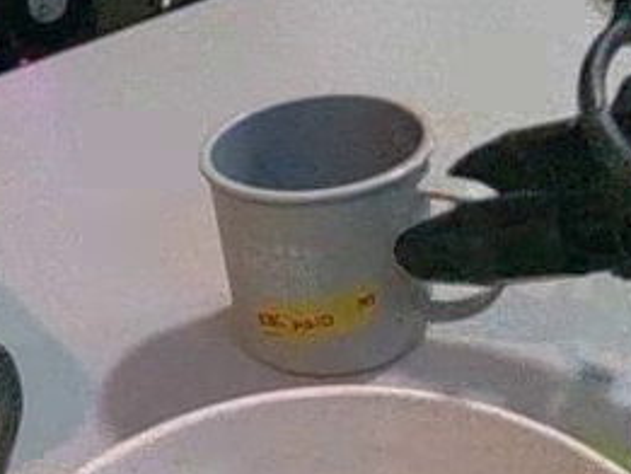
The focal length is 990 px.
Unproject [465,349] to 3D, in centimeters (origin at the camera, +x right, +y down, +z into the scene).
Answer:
(5.3, 4.0, 35.1)

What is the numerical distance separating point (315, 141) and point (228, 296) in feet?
0.235

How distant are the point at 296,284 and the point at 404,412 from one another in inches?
4.05

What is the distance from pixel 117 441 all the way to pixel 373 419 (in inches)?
5.02

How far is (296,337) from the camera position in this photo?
1.121 feet

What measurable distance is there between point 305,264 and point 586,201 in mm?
91

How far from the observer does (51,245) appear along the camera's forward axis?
451 millimetres

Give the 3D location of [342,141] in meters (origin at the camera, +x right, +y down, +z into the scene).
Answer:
(0.009, -0.035, 0.373)

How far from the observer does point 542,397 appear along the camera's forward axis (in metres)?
0.324

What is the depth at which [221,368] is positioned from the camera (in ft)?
1.175

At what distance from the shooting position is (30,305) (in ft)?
1.340

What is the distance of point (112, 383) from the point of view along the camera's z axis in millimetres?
357

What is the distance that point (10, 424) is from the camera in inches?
3.78

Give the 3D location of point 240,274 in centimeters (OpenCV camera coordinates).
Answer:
(-2.6, 1.3, 34.4)

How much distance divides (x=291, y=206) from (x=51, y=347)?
129 mm

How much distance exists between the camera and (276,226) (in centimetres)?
32.0

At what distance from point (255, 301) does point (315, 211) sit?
0.048 m

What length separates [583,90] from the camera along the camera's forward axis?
0.244m
